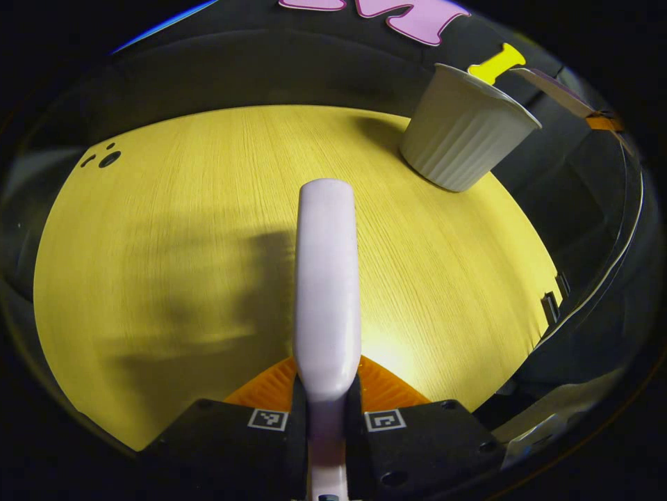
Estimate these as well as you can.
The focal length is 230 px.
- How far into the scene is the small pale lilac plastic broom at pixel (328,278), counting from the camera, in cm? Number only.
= 12.5
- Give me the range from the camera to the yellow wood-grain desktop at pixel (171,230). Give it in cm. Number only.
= 20.7
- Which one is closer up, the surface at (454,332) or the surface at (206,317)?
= surface at (206,317)
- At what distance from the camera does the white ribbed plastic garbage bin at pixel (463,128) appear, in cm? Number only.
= 24.5
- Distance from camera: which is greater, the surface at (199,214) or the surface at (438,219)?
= surface at (438,219)
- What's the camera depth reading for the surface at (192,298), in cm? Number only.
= 18.1
